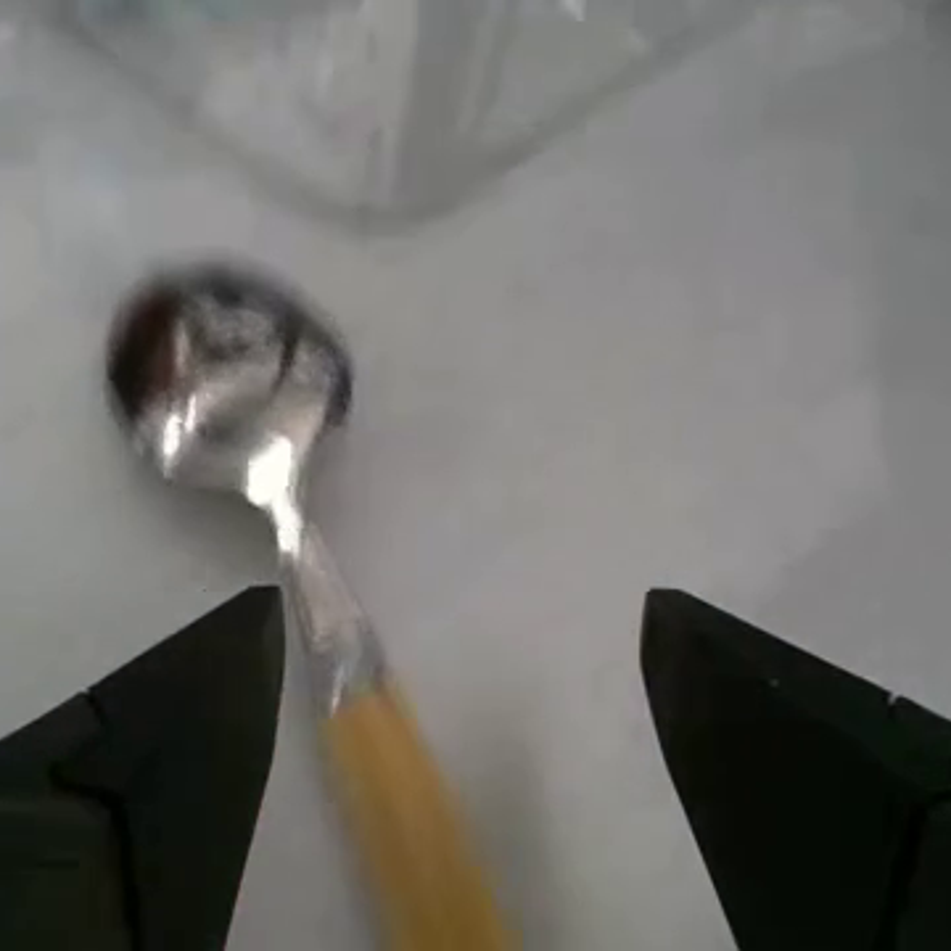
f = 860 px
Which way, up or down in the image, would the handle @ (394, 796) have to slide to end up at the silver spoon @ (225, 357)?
up
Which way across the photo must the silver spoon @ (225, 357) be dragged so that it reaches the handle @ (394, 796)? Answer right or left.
right
